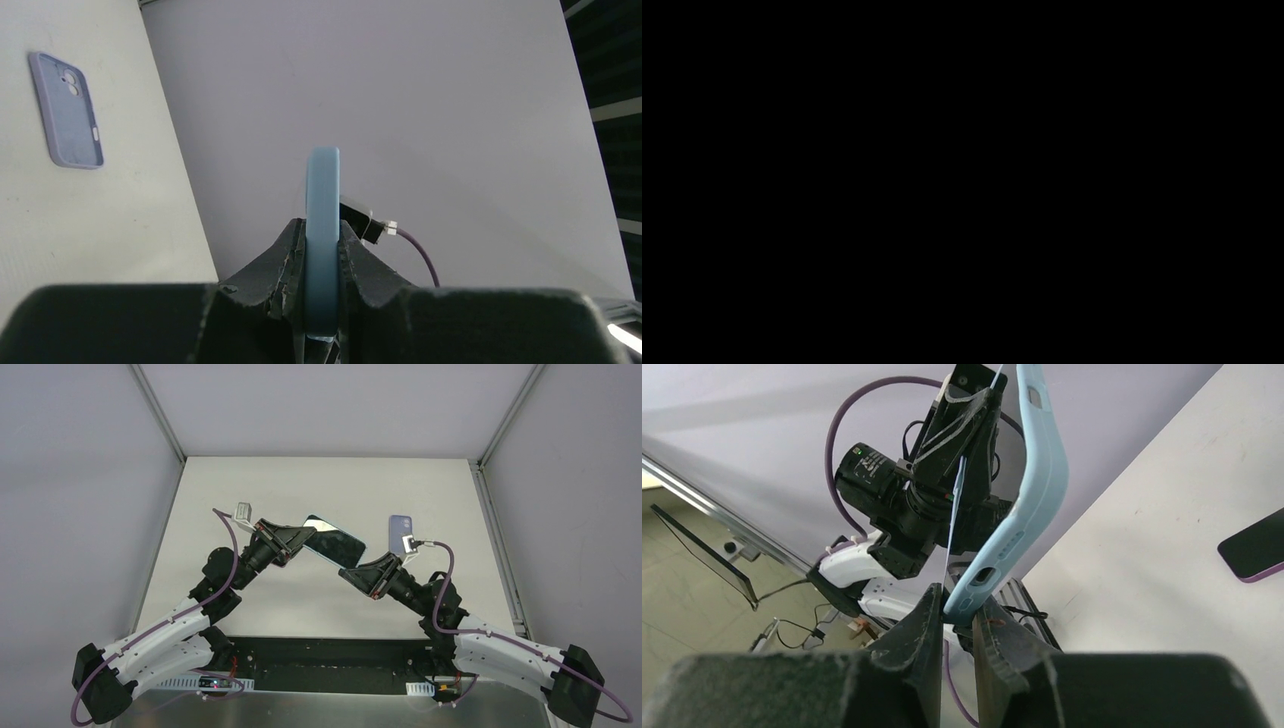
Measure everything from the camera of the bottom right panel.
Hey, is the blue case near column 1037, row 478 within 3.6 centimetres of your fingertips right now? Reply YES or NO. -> NO
